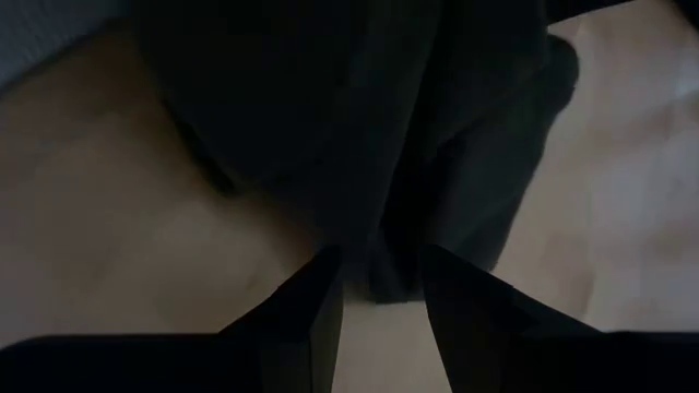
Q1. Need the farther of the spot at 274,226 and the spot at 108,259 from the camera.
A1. the spot at 274,226

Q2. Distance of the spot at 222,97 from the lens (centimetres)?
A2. roughly 13.8 cm

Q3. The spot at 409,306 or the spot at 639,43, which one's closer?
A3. the spot at 409,306

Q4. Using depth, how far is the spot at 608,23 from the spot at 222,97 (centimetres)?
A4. roughly 39.6 cm

